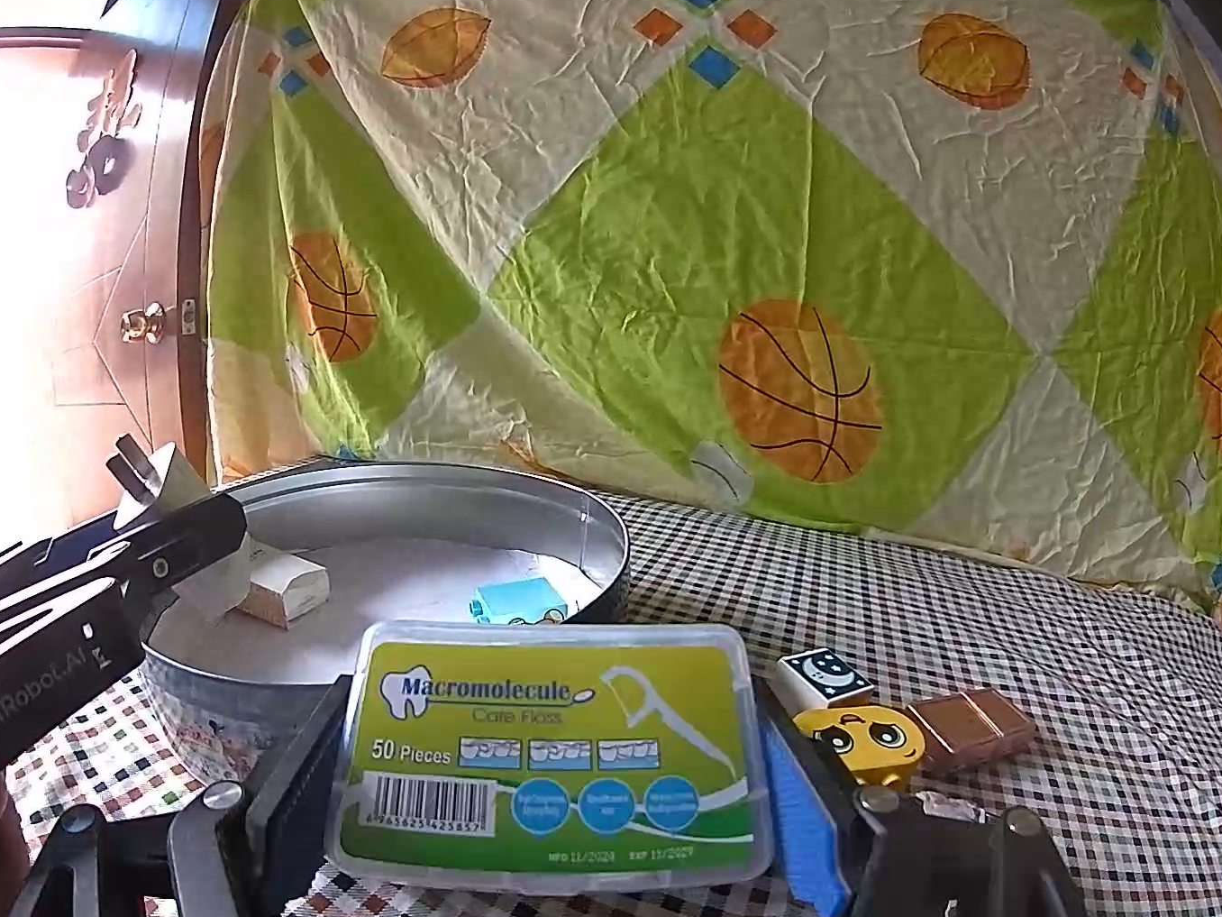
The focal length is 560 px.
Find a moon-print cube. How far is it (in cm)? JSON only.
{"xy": [824, 677], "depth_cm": 22.1}
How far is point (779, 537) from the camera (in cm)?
46.5
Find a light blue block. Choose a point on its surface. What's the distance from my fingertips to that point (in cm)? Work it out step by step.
Where the fingertips would meet: at (552, 688), depth ~ 12.9 cm
Light blue block: at (520, 600), depth ~ 26.9 cm
Forward = object depth - fingertip depth = 26.9 - 12.9 = 14.0 cm
Right of the fingertips ~ -1.5 cm
Down from the fingertips ~ -0.5 cm
Distance = sqrt(forward**2 + right**2 + down**2) = sqrt(14.0**2 + (-1.5)**2 + (-0.5)**2) = 14.1 cm
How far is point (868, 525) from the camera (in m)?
0.466
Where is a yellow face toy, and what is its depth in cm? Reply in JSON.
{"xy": [867, 740], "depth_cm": 17.9}
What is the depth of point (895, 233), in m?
0.354
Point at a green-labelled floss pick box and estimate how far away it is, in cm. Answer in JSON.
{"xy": [560, 745], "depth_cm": 9.1}
